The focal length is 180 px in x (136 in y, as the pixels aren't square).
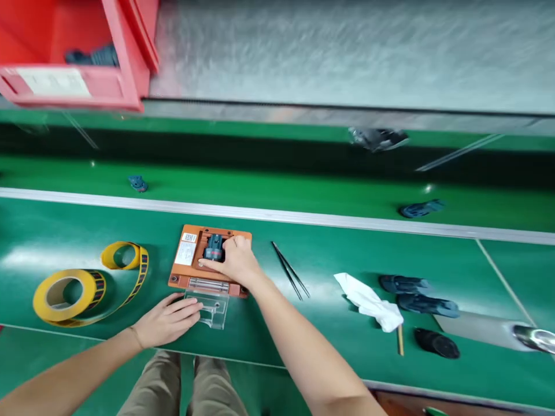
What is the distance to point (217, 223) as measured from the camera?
1.598 ft

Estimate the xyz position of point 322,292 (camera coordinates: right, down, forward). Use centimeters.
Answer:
(9.6, 26.9, 53.3)

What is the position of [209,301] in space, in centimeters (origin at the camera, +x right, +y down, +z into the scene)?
(-13.6, 26.8, 37.9)

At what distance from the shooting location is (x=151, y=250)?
408 millimetres

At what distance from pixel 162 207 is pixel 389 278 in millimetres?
592

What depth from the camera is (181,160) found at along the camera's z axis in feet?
3.370

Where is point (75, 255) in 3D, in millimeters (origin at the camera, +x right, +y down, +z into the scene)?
(-507, 176, 324)

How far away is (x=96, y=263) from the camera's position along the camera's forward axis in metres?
0.340

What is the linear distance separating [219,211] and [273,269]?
0.237 metres

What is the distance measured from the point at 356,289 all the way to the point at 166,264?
0.457 metres

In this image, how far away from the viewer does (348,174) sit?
55.63 inches

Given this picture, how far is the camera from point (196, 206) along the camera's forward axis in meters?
0.493

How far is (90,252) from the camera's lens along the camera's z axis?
343 mm

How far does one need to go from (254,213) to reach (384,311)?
0.386 meters

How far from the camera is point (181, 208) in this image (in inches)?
18.28

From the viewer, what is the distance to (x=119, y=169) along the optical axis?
870 mm

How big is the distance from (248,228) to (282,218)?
0.318 feet

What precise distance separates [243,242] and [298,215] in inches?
8.00
